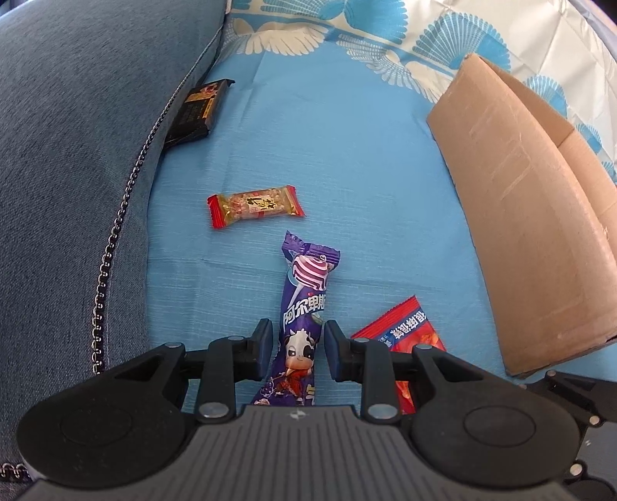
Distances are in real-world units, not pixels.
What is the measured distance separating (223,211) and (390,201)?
0.147 metres

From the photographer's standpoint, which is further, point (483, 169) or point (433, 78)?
point (433, 78)

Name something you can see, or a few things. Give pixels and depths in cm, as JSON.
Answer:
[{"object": "purple lollipop packet", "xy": [303, 308], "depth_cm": 15.0}]

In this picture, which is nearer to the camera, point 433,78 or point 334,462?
point 334,462

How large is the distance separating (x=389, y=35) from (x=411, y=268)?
471 mm

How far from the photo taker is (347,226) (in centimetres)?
22.3

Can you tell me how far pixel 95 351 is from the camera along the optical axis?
102 mm

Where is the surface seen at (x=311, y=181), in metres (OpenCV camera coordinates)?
(0.010, -0.065, 0.237)

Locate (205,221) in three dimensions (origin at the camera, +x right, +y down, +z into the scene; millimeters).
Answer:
(-69, -27, 200)

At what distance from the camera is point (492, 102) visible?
0.706 feet

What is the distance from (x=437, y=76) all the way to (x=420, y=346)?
588 millimetres

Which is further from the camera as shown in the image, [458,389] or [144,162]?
[144,162]

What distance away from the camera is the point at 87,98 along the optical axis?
91 mm

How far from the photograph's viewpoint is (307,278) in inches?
6.34

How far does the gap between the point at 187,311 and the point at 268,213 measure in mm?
91

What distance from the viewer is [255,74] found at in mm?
298

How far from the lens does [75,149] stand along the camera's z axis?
0.093 meters

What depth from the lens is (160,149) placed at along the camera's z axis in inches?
8.42
